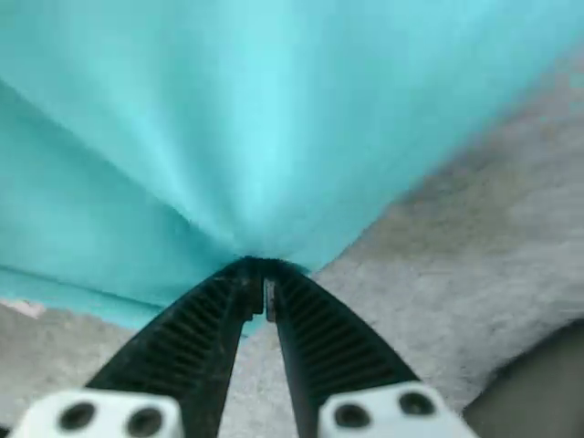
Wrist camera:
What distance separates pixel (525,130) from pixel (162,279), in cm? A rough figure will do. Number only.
11
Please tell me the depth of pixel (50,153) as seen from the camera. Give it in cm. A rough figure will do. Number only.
11
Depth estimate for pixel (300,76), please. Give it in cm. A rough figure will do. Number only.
10
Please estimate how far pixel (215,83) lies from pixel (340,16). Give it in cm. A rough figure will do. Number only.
3
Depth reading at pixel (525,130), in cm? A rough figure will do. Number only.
10
